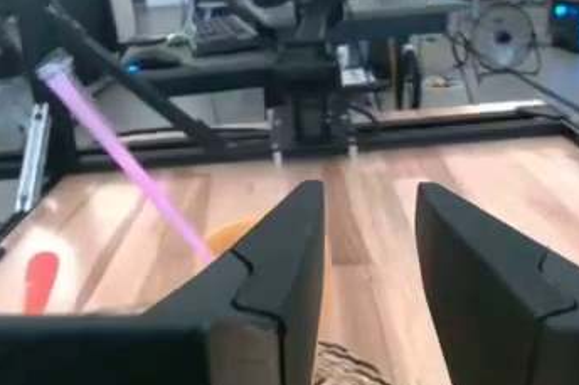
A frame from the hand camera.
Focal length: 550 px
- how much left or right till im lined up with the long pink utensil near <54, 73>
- Left by 0.115 m
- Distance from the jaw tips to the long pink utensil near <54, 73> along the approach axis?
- 0.107 m
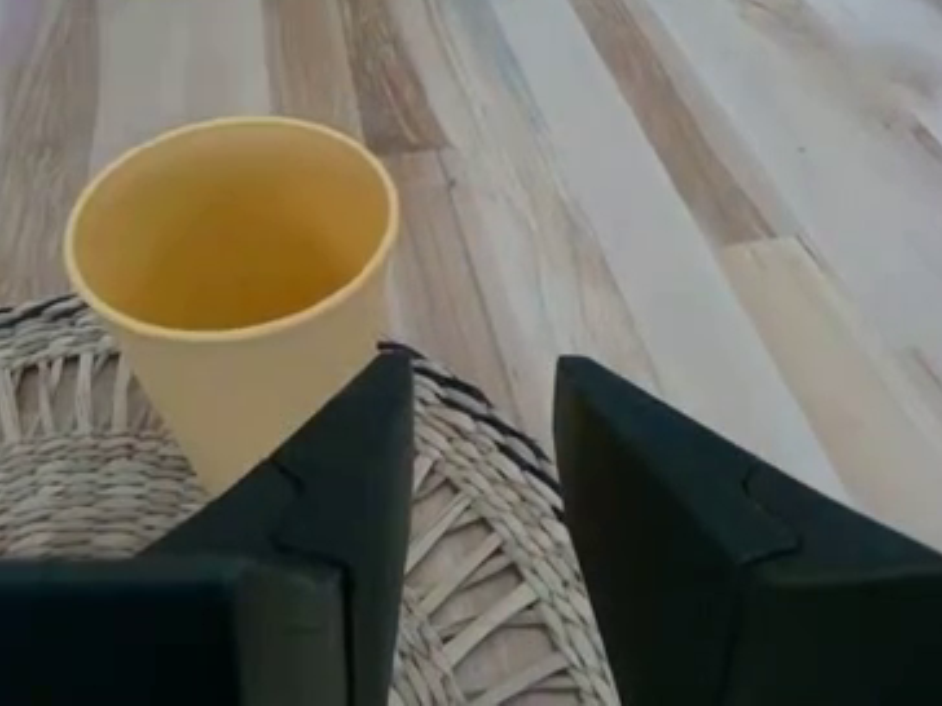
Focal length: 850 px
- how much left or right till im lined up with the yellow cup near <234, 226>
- Left by 0.061 m
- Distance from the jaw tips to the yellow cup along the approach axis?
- 0.130 m
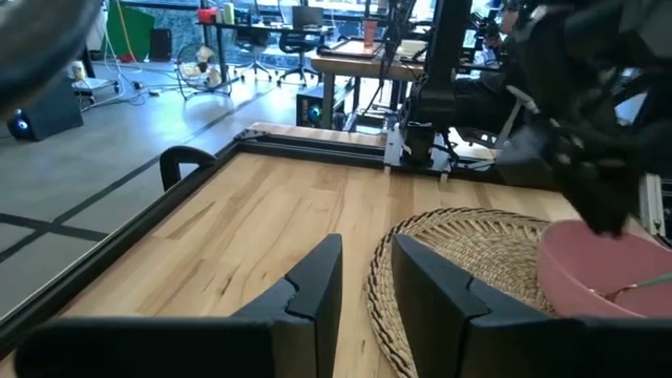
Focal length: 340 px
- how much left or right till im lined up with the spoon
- Right by 0.309 m
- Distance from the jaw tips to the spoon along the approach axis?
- 0.219 m
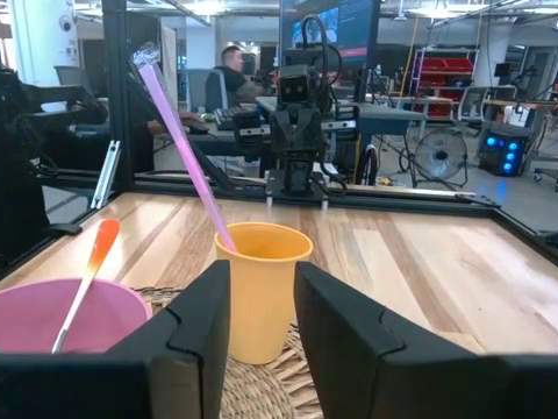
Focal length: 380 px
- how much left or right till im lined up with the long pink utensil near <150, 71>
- Left by 0.051 m
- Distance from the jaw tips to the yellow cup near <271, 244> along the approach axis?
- 0.209 m
